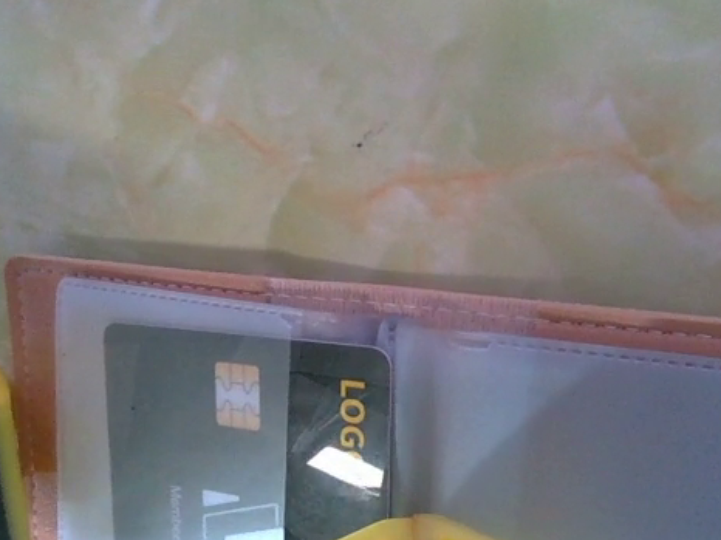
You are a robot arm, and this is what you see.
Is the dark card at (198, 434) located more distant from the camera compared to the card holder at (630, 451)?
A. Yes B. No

A. Yes

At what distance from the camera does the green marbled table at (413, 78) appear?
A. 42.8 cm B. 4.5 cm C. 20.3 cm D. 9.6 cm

D. 9.6 cm

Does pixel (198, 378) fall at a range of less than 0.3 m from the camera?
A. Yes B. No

A. Yes

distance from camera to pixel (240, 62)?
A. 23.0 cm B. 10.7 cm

B. 10.7 cm

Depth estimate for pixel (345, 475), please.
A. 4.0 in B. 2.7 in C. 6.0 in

A. 4.0 in

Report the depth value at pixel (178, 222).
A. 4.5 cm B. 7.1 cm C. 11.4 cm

C. 11.4 cm

